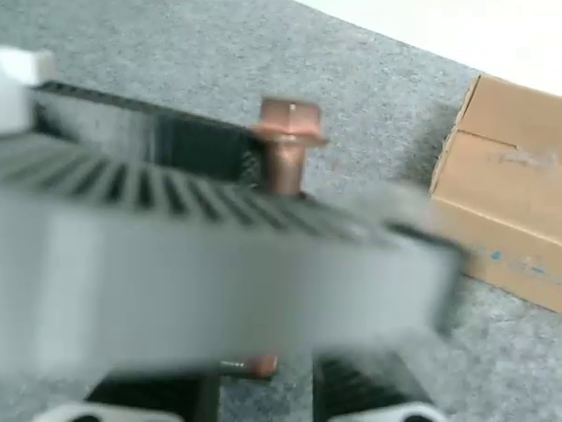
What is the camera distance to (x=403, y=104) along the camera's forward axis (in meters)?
0.410

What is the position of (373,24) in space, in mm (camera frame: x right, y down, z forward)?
(110, -221, 489)

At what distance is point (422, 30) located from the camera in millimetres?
458

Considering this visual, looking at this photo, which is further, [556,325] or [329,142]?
[329,142]

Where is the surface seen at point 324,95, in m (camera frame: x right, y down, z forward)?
(0.044, -0.116, 0.415)

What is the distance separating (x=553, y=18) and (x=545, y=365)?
0.327 m

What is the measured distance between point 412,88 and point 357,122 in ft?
0.317

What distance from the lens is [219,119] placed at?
373 millimetres

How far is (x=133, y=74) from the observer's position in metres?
0.424

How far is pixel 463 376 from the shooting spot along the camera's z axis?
0.707 feet

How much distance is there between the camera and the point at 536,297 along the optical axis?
0.238 meters

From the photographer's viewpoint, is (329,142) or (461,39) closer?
(329,142)

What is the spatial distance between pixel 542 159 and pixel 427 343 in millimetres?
207

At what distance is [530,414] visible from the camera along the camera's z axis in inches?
7.97

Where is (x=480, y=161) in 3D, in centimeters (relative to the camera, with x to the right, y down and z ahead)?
(16.7, -4.1, 34.2)

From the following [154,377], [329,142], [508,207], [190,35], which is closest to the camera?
[154,377]

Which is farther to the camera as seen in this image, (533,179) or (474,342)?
(533,179)

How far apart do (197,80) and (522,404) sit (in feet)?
1.240

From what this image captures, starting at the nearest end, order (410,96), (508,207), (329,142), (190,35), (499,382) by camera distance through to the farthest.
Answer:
(499,382) < (508,207) < (329,142) < (410,96) < (190,35)

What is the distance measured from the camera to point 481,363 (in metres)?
0.221

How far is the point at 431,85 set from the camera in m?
0.440

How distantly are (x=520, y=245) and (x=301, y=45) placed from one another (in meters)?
0.365

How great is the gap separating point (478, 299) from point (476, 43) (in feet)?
1.001
